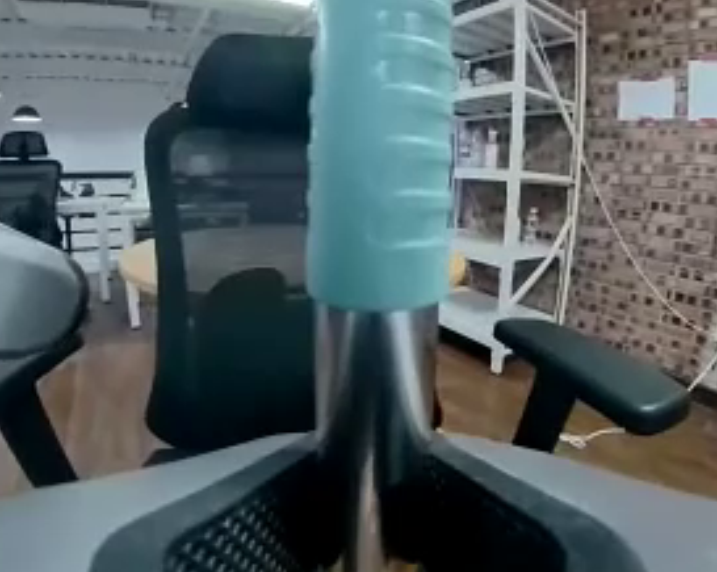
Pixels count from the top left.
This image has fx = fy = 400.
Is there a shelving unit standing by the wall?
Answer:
Yes, a white shelving unit stands by the wall.
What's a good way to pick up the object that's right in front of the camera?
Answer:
Close the gripper firmly around its ridged handle and lift it steadily so it doesn't slip.
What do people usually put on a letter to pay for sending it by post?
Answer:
A postage stamp
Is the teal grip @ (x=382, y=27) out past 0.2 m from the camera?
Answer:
no
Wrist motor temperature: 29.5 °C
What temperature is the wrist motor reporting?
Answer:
29.5 °C
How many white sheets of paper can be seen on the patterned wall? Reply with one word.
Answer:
Two
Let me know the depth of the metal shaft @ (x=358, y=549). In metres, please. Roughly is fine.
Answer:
0.1 m
